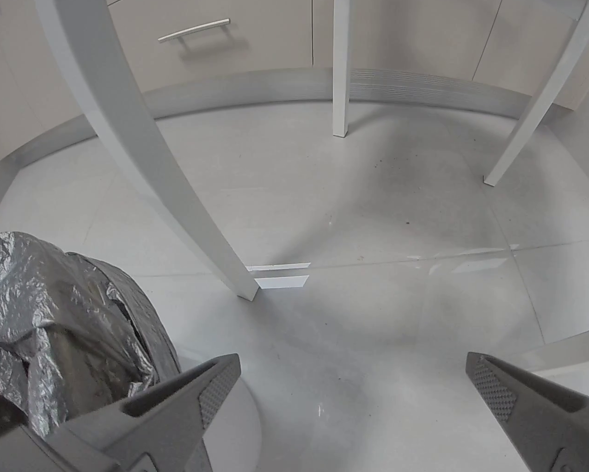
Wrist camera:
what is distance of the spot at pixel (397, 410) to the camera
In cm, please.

22.4 centimetres

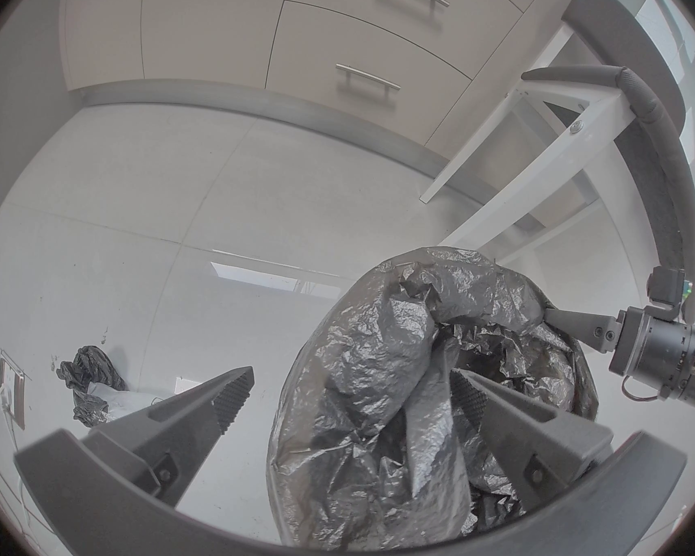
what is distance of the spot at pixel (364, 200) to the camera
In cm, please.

49.3 centimetres

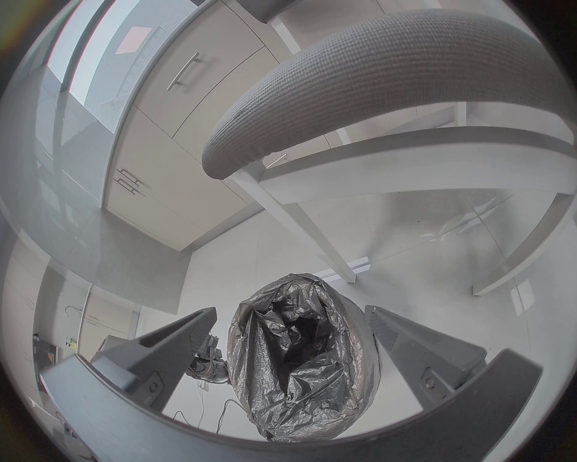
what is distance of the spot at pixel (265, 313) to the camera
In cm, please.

25.2 centimetres

